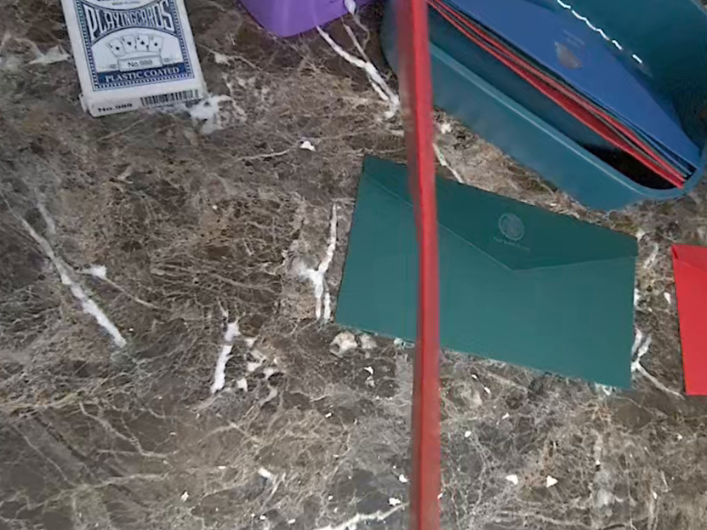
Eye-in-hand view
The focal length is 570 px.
the spot at pixel (191, 485) z-depth: 325 millimetres.
nearer of the spot at pixel (484, 444) and the spot at pixel (619, 64): The spot at pixel (484, 444).
estimated 3D distance, the spot at pixel (676, 49) to the spot at pixel (619, 64): 45 millimetres.
camera depth of the spot at pixel (288, 236): 366 millimetres.
measured depth of the spot at pixel (600, 13): 432 millimetres.
which farther the spot at pixel (249, 361) vs the spot at pixel (676, 49): The spot at pixel (676, 49).
